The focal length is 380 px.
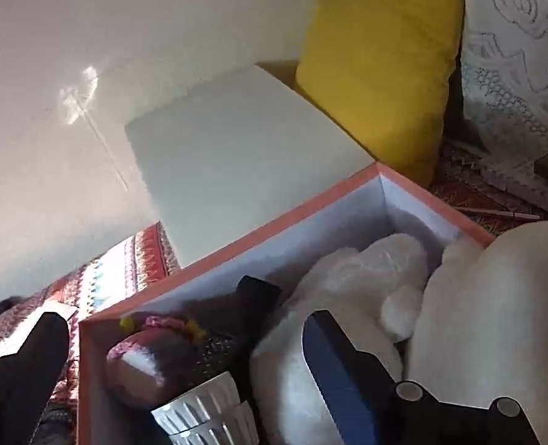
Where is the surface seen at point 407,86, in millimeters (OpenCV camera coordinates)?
(203, -191, 504)

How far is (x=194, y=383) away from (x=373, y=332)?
146 millimetres

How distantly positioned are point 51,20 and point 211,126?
0.388 m

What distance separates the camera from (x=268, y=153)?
57.7cm

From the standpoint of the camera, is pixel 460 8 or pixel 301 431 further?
pixel 460 8

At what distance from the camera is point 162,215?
1.792ft

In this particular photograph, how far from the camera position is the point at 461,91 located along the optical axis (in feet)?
1.788

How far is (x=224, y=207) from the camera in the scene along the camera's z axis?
20.75 inches

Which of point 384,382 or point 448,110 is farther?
point 448,110

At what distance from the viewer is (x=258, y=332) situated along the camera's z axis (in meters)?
0.283

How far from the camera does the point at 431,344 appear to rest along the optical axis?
0.214 metres

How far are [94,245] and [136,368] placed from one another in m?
0.584

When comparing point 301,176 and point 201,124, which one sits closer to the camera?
point 301,176

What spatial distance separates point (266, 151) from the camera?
0.581 meters

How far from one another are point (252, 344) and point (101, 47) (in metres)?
0.640

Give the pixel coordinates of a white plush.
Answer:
(513, 324)

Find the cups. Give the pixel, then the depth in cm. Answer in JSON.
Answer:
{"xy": [212, 428], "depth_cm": 21.2}

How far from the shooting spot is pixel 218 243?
1.609 ft

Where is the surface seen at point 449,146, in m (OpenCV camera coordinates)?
(0.302, -0.123, 0.584)
